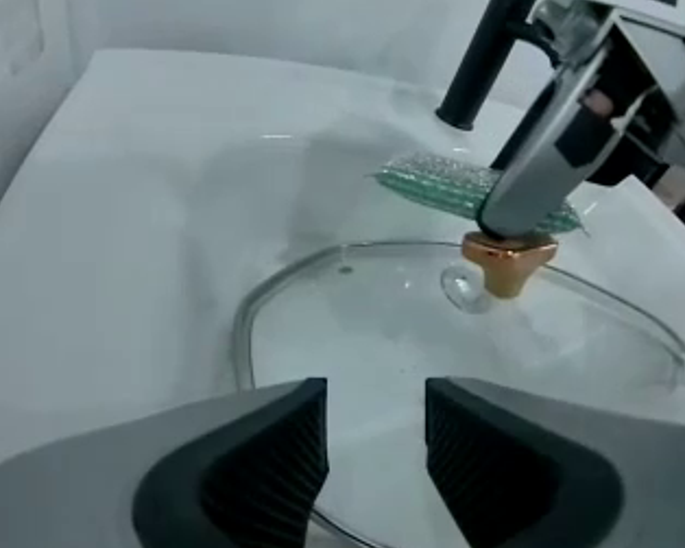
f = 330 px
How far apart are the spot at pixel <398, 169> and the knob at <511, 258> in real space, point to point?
8.1 cm
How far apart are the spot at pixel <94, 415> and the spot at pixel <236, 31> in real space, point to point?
33.6 cm
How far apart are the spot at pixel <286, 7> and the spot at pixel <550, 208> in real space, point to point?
30.9 cm
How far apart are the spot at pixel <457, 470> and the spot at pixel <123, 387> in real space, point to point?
11.1 cm
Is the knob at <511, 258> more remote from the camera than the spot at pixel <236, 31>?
No
